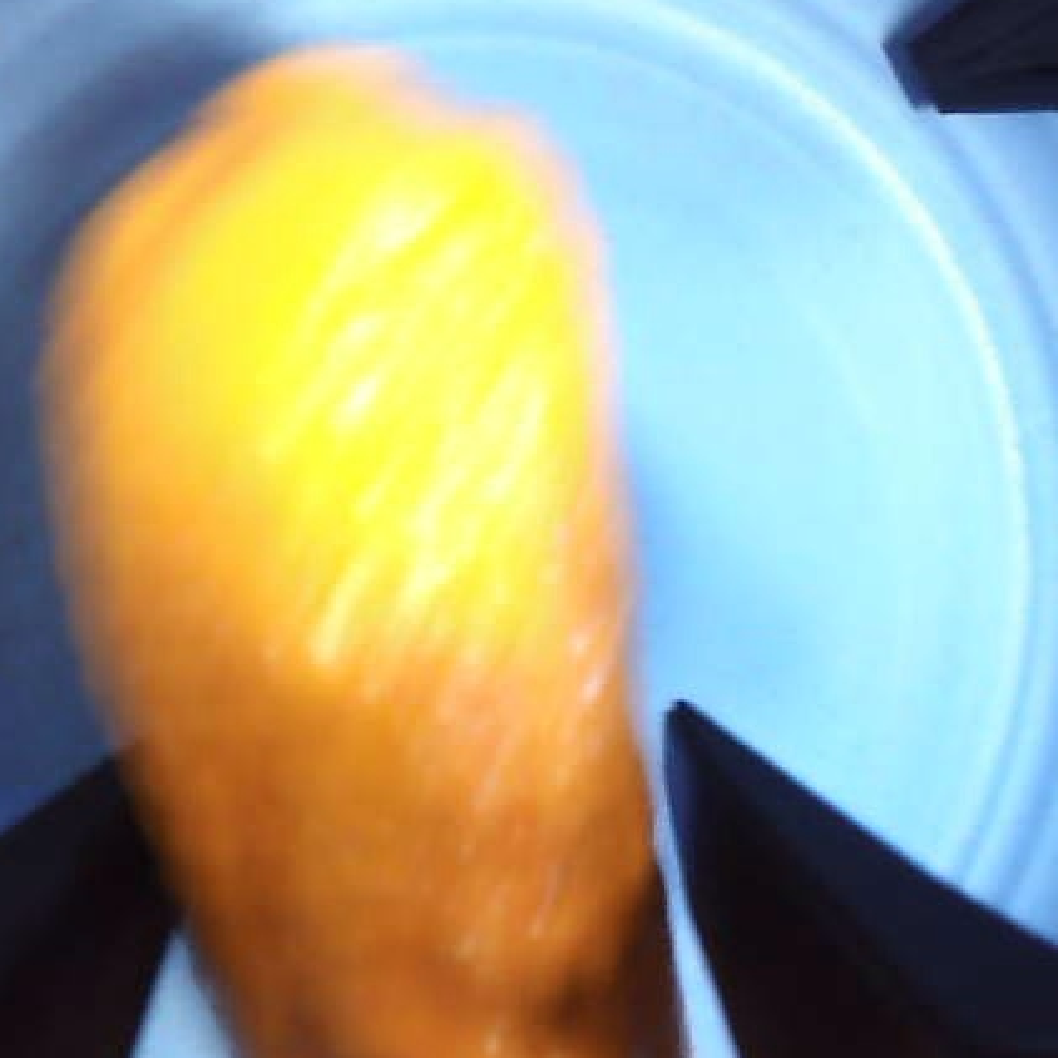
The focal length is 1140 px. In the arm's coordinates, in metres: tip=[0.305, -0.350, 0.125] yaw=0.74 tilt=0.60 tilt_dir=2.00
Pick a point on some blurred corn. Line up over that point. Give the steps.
Blurred corn: at (369, 587)
Where the gripper would land: (444, 738)
Gap right in the image ~ -0.013 m
Gap up in the image ~ 0.013 m
Image right, in the arm's axes = (cos(yaw), sin(yaw)) = (cos(0.74), sin(0.74)) = (0.738, 0.674)
Image up, in the arm's axes = (-sin(yaw), cos(yaw)) = (-0.674, 0.738)
Move = gap right * image right + gap up * image up = -0.013 * (0.738, 0.674) + 0.013 * (-0.674, 0.738) = (-0.018, 0.001) m
New position = tip + move = (0.305, -0.350) + (-0.018, 0.001) = (0.287, -0.349) m
Distance to move = sqrt((-0.018)**2 + 0.001**2) = 0.018 m
Lined up before moving (within 0.02 m)? 0.018 < 0.02, so yes
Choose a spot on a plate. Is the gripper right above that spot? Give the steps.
Plate: at (921, 490)
Where the gripper would land: (444, 738)
Gap right in the image ~ 0.075 m
Gap up in the image ~ 0.033 m
Image right, in the arm's axes = (cos(yaw), sin(yaw)) = (cos(0.74), sin(0.74)) = (0.738, 0.674)
Image up, in the arm's axes = (-sin(yaw), cos(yaw)) = (-0.674, 0.738)
Move = gap right * image right + gap up * image up = 0.075 * (0.738, 0.674) + 0.033 * (-0.674, 0.738) = (0.033, 0.075) m
New position = tip + move = (0.305, -0.350) + (0.033, 0.075) = (0.338, -0.275) m
Distance to move = sqrt(0.033**2 + 0.075**2) = 0.082 m
Lined up (within 0.02 m)? 0.082 >= 0.02, so no
